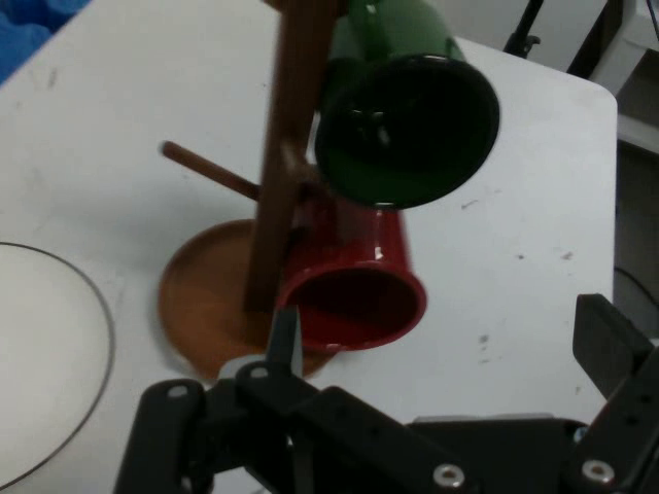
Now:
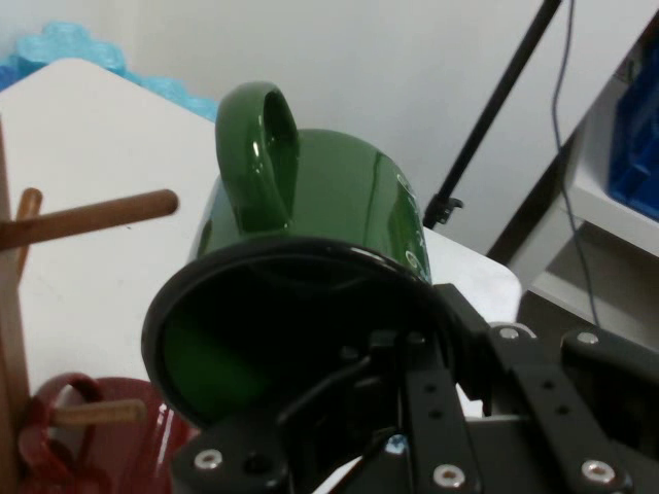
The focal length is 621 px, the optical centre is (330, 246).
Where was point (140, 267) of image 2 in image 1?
hidden
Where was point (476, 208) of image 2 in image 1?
[538, 52]
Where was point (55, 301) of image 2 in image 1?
[224, 150]
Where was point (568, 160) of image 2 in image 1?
out of view
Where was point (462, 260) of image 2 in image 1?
[558, 84]
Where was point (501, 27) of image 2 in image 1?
out of view
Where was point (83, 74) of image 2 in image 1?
out of view
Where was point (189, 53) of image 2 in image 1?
out of view
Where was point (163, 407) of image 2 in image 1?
hidden
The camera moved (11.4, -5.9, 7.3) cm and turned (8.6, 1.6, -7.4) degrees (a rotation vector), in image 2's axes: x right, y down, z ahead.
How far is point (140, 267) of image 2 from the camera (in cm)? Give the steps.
In image 1: hidden, so can't triangulate
Depth by eye ≈ 54.9 cm
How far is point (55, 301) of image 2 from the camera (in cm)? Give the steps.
In image 1: (224, 150)
Lens distortion: small
Corrected for the turn = (224, 150) rotated by (-8.6, -1.6, 7.4) degrees = (215, 230)
Disparity in x = 215 - 55 = 160 px
Pixels from centre = 215 - 330 = -115 px
Depth = (focal length * move right - pixels from centre * move ahead) / disparity = (621 * 11.4 - (-115) * 7.3) / 160 = (7079.4 - (-839.5)) / 160 = 7918.9 / 160 = 49.5 cm
